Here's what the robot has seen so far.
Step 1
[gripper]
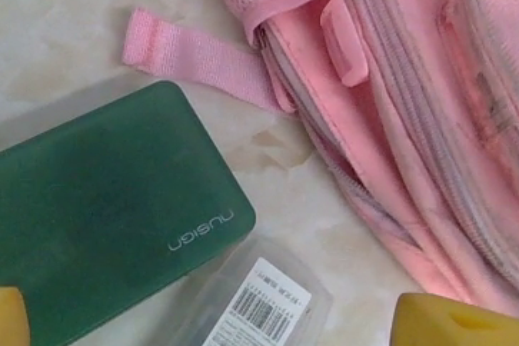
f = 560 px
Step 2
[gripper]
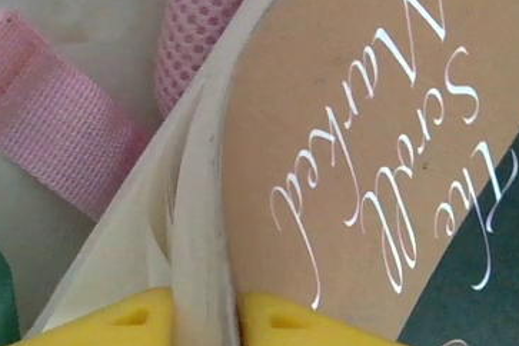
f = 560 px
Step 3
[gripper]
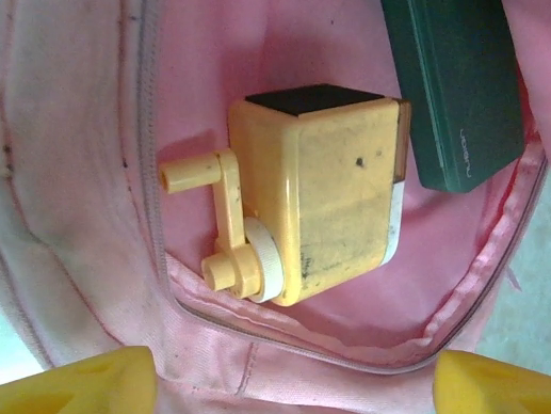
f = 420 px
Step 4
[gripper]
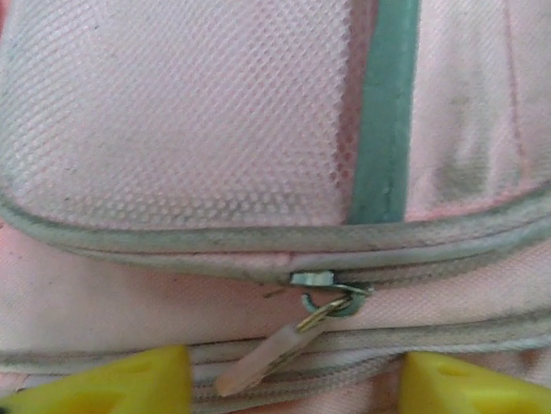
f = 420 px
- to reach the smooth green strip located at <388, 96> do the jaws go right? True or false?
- True
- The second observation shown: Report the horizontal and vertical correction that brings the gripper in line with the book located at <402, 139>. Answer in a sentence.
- Lining the jaws up with the book located at <402, 139> requires a translation of 1.5 inches to the right and 0.7 inches up.
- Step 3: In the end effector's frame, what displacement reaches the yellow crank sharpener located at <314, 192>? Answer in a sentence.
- In the tool frame, the yellow crank sharpener located at <314, 192> is offset from the fingertips by 0.3 inches to the right, 0.5 inches up and 2.9 inches forward.
